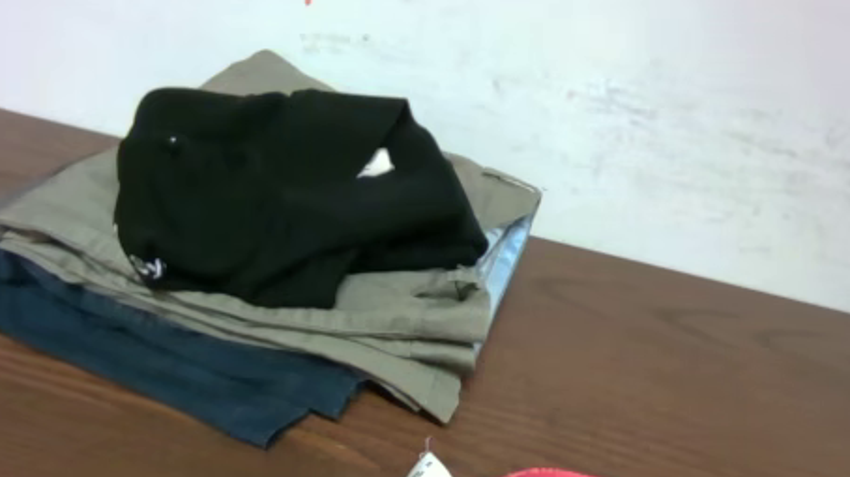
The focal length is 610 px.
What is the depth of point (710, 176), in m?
0.564
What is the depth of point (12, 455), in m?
0.274
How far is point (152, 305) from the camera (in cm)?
31.9
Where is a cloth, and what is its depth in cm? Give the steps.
Pixel: (251, 216)
Endpoints: (119, 196), (467, 201)
Size in the image = √((467 - 119)² + (201 - 196)²) = 348 px
Actual size ≈ 19.8 cm
Distance from the camera = focal length × actual size / size in the image = 610 × 19.8 / 348 = 34.7 cm
